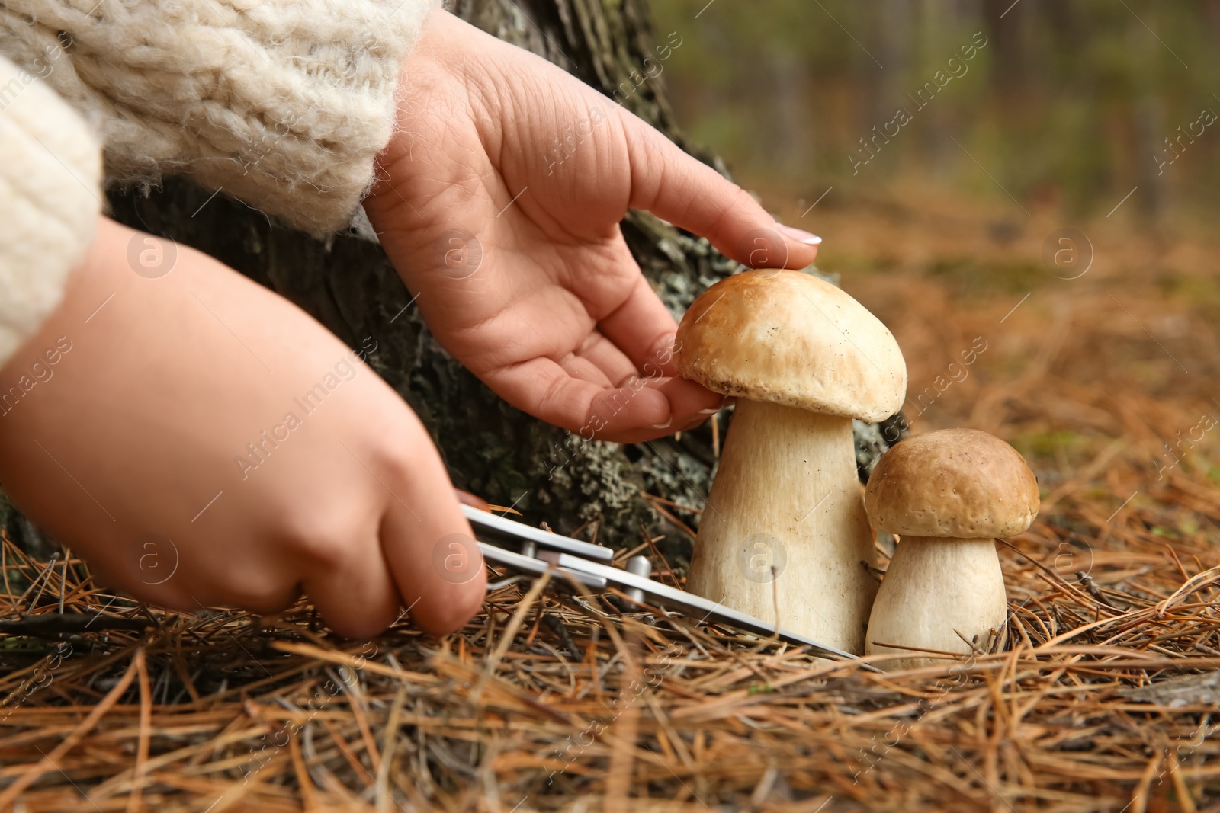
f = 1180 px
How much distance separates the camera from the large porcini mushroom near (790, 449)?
37.4 centimetres, roughly.
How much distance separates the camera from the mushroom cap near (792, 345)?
33.8 centimetres, roughly.
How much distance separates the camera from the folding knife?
32.4 centimetres, roughly.
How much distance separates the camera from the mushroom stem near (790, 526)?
37.4 centimetres, roughly.
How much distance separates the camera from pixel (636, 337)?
43.7 centimetres, roughly.
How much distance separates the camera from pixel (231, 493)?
28.0 centimetres, roughly.
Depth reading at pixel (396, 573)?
Maybe 29.9 centimetres.
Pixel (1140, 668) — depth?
I'd say 33.7 centimetres.
